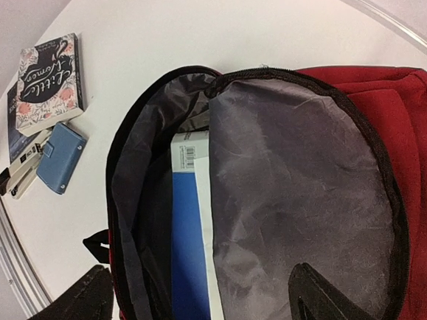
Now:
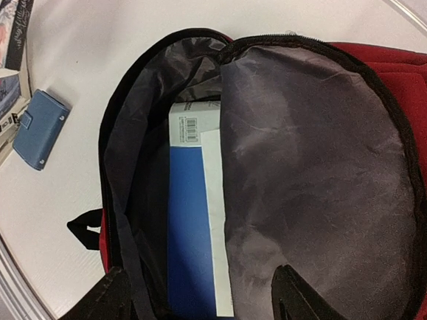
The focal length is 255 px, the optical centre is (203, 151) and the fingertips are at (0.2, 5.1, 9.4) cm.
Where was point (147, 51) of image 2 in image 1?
[147, 89]
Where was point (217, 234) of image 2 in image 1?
[209, 249]
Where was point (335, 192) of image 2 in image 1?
[309, 209]
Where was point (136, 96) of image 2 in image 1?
[139, 130]
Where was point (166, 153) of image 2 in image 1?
[169, 178]
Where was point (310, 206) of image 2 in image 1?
[285, 223]
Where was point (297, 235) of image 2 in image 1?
[274, 249]
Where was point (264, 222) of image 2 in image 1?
[244, 237]
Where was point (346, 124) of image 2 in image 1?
[318, 146]
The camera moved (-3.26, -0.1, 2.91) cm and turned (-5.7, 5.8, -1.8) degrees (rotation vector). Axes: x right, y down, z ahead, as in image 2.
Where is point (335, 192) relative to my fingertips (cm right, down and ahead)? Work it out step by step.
Match in image 1: (309, 209)
Lens distortion: too large to triangulate
Estimated depth ≈ 16.8 cm
Right of the camera ≈ 9.7 cm
Down from the camera ≈ 3.1 cm
Offset = (right, down, depth) - fingertips = (9.7, 3.1, 16.8) - (0.2, 5.1, 9.4) = (9.5, -2.0, 7.4) cm
If I closed now, would that point be between the fingertips? no
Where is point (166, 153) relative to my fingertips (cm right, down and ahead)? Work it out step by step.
Match in image 1: (169, 178)
Lens distortion: small
With the camera's turn undone = (169, 178) rotated by (5.7, -5.8, 1.8) degrees = (142, 151)
Disparity in x = 142 - 166 = -24 px
Pixels from centre = 142 - 203 = -61 px
Depth = (focal length × move right - pixels from centre × move ahead) / disparity = (255 × (-3.26) - (-61) × 2.91) / (-24) = (-831.3 - (-177.51)) / (-24) = -653.79 / (-24) = 27.2 cm
Right of the camera = (x - centre x) × depth / focal length = (166 - 203) × 27.2 / 255 = -3.9 cm
Down from the camera = (y - centre y) × depth / focal length = (153 - 151) × 27.2 / 255 = 0.2 cm
Offset = (right, down, depth) - fingertips = (-3.9, 0.2, 27.2) - (0.2, 5.1, 9.4) = (-4.1, -4.9, 17.8) cm
If I closed now, would that point be between the fingertips? no
